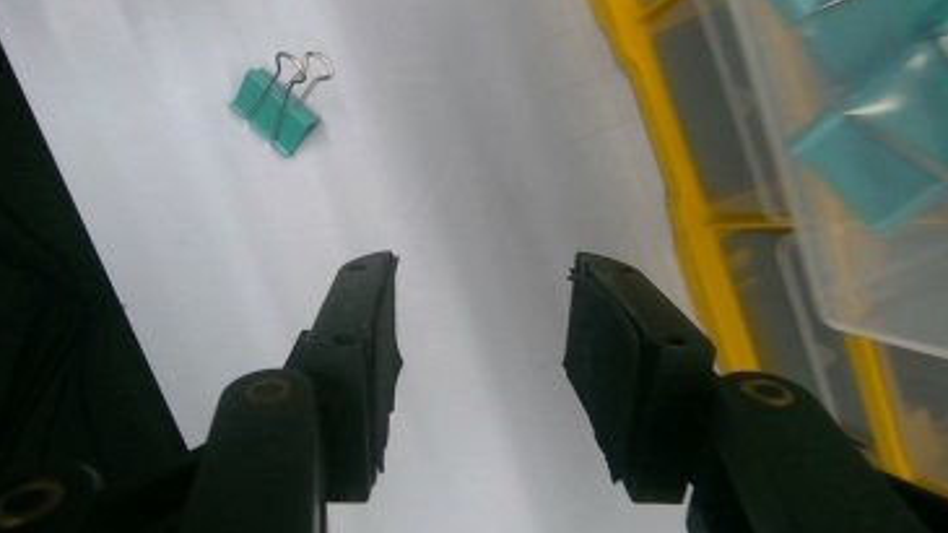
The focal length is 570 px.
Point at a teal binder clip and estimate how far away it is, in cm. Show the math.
Pixel: (284, 120)
Opposite edges: (263, 71), (319, 117)
Size in pixels = √((319 − 263)² + (117 − 71)²) = 72 px
Physical size ≈ 3.7 cm
Depth = focal length × physical size ÷ size in pixels = 570 × 3.7 ÷ 72 = 29.3 cm
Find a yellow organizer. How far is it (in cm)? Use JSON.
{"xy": [640, 1], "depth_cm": 30.1}
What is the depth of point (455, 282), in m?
0.338
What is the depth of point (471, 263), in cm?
33.8
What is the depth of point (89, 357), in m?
0.414
